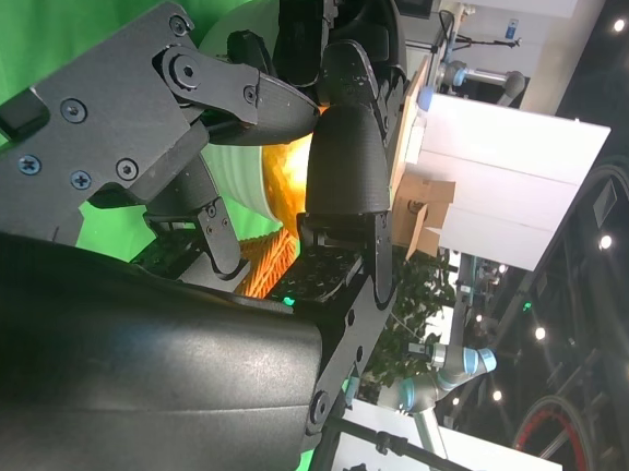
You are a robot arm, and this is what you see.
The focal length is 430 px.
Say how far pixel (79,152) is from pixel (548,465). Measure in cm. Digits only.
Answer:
217.9
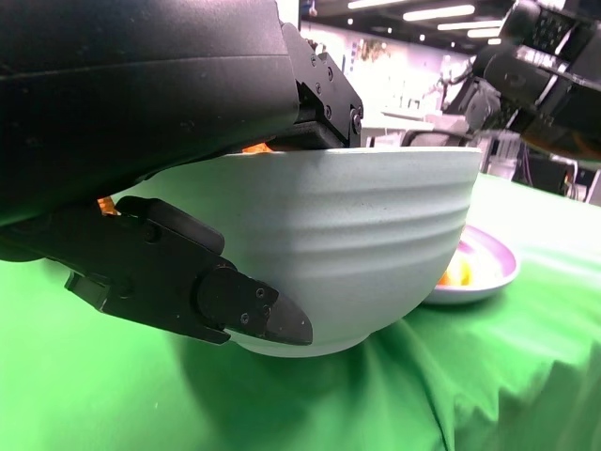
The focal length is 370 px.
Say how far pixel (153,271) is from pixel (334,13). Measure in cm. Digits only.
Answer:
601.5
